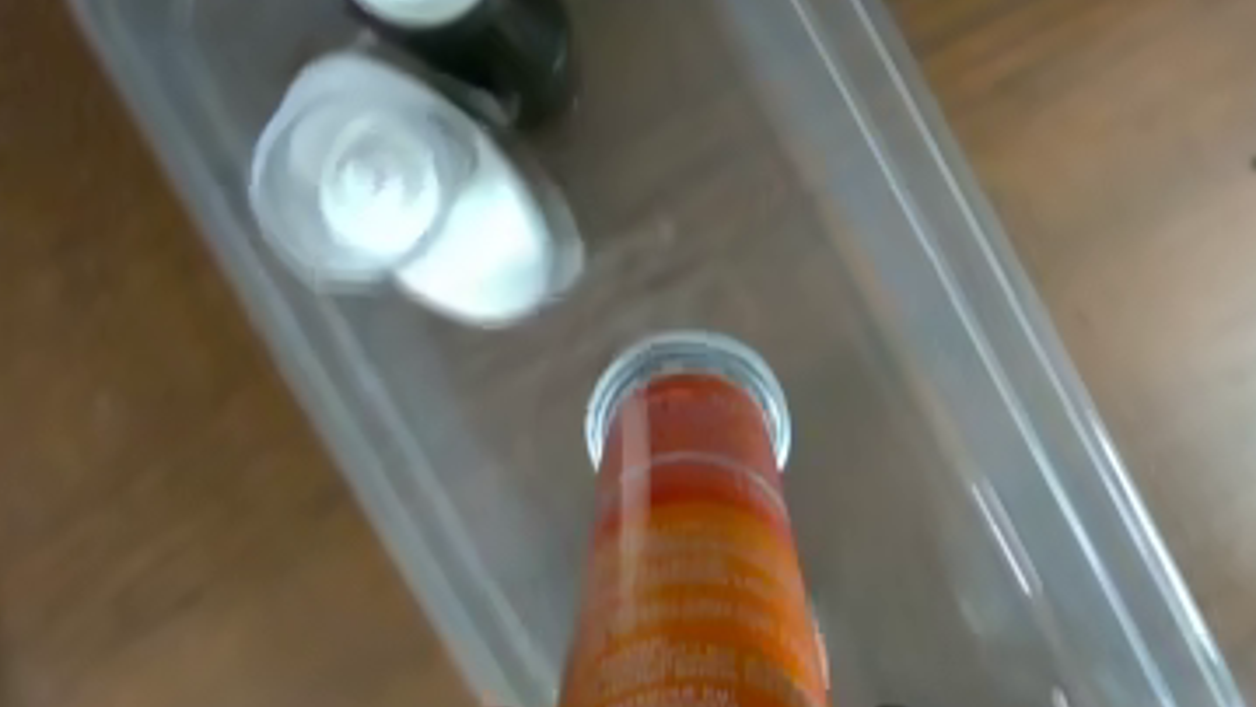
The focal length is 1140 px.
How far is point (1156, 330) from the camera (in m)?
0.331
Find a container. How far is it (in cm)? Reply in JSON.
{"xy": [750, 155], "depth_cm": 31.8}
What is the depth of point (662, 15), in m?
0.314
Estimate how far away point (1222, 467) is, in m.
0.335
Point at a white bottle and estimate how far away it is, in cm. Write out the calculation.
Position in the image: (393, 197)
Opposite edges: (275, 123), (543, 302)
Apparent size = √((543 - 275)² + (302 - 123)²) = 322 px
Real size ≈ 5.9 cm
Depth = focal length × real size / apparent size = 1140 × 5.9 / 322 = 20.9 cm
